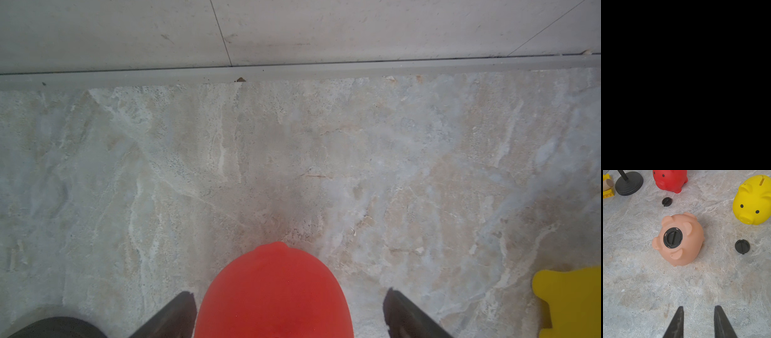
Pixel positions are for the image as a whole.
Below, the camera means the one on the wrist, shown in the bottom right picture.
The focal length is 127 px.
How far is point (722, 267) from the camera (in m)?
0.32
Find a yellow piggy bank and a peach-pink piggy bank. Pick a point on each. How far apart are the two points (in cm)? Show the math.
Yellow piggy bank: at (755, 200), depth ≈ 28.3 cm
Peach-pink piggy bank: at (678, 240), depth ≈ 27.0 cm
Offset across the image ≈ 19.0 cm
Depth offset = 28.3 − 27.0 = 1.3 cm
Total distance = √(offset across the image² + depth offset²) = √(19.0² + 1.3²) = 19.0 cm
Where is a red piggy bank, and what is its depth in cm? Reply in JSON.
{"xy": [670, 171], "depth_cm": 38.8}
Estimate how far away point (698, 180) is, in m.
0.48
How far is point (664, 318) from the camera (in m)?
0.29
